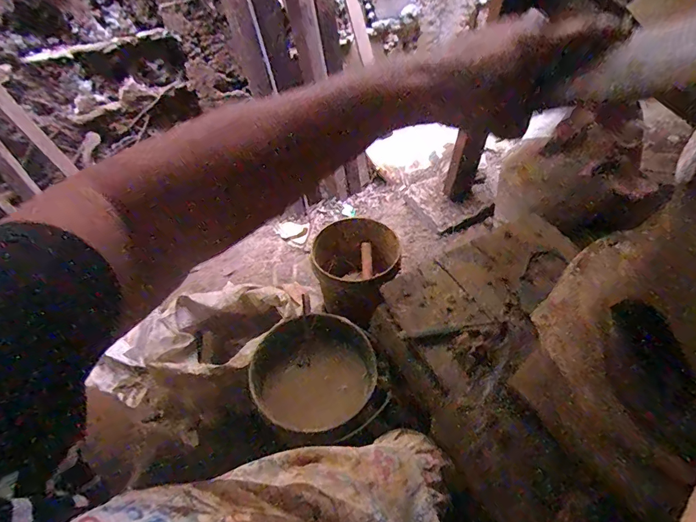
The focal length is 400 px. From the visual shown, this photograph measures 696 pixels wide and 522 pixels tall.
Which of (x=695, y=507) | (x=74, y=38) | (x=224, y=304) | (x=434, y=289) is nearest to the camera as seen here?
(x=695, y=507)

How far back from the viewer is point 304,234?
166.3cm

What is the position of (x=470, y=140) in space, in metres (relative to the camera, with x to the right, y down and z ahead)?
(0.457, -0.447, 1.458)

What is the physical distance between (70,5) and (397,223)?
4.719 feet

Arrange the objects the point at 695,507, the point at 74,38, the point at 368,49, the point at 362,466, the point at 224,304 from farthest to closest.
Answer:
the point at 368,49
the point at 74,38
the point at 224,304
the point at 362,466
the point at 695,507

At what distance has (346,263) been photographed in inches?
39.12

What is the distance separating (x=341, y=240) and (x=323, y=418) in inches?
17.70

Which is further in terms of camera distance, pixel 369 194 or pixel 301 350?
pixel 369 194

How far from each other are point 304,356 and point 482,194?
1065 millimetres

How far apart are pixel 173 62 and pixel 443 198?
1.291m

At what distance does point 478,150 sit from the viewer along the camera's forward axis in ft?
4.823

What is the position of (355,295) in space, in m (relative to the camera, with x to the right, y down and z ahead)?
(0.018, 0.077, 0.891)

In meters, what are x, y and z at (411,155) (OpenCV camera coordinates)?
(0.302, -0.501, 1.879)

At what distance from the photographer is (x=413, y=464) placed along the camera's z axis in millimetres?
563

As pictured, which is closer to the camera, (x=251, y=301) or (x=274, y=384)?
(x=274, y=384)

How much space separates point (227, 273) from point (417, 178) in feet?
2.981

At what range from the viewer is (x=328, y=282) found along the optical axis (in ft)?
2.911

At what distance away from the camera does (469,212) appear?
1491 millimetres

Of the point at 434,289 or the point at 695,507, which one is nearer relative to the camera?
the point at 695,507

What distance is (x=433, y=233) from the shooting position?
1492 mm

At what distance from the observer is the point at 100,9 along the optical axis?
1.530 metres

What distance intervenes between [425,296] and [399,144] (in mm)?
1397

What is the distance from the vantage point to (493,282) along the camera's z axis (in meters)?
0.688
